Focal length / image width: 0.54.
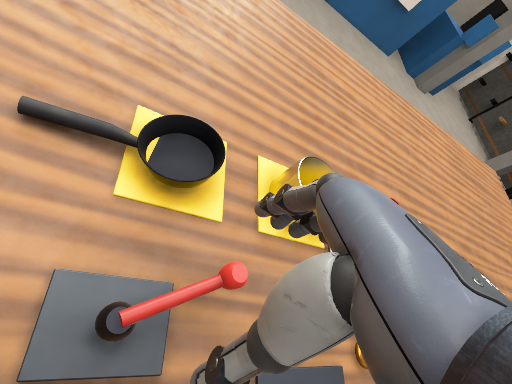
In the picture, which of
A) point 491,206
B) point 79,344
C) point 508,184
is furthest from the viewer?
point 508,184

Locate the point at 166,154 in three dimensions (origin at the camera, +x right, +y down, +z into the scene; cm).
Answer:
(-13.5, -5.7, 43.0)

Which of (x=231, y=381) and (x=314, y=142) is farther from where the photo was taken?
(x=314, y=142)

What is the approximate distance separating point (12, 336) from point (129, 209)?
0.550 ft

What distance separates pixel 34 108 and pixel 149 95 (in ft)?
0.556

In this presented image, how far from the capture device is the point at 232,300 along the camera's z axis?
0.408 meters

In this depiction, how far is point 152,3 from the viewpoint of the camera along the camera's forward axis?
56.6 cm

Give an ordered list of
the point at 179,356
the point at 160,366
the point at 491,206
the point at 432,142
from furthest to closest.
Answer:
1. the point at 491,206
2. the point at 432,142
3. the point at 179,356
4. the point at 160,366

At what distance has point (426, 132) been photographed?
1295 mm

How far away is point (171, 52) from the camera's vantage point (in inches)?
21.31

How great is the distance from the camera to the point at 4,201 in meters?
0.302

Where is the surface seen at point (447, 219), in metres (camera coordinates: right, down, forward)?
(0.681, 0.098, 1.014)

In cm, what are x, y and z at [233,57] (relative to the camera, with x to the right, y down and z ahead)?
(-5.2, -30.8, 65.3)

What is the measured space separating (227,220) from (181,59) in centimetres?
32.9

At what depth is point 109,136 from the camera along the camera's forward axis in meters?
0.376

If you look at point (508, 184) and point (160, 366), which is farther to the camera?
point (508, 184)

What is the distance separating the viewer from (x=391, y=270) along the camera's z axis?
0.080 meters

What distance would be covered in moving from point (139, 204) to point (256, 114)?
0.335 metres

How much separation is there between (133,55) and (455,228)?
113.0 centimetres

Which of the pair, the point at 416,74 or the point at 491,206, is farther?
the point at 416,74

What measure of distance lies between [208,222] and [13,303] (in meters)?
0.236

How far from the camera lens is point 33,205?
31.6 centimetres

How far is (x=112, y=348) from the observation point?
0.298m
